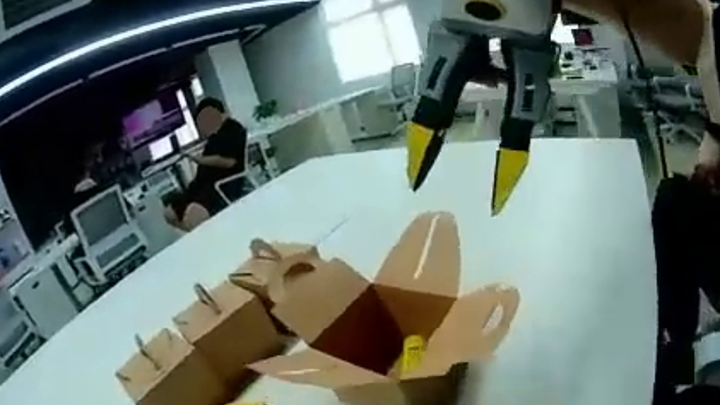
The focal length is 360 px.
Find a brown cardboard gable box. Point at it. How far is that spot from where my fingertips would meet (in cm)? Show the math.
Where the fingertips would meet: at (365, 387), depth ≈ 12.4 cm
Brown cardboard gable box: at (354, 320), depth ≈ 34.4 cm
Ahead = object depth − fingertip depth = 34.4 − 12.4 = 22.0 cm
Right of the fingertips ≈ -1.4 cm
Down from the fingertips ≈ 1.9 cm
Total distance = √(ahead² + right² + down²) = √(22.0² + (-1.4)² + 1.9²) = 22.1 cm
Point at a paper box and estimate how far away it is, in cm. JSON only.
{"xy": [168, 380], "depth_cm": 31.8}
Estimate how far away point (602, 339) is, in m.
0.298
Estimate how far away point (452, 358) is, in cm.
22.3
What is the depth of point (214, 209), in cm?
238.6
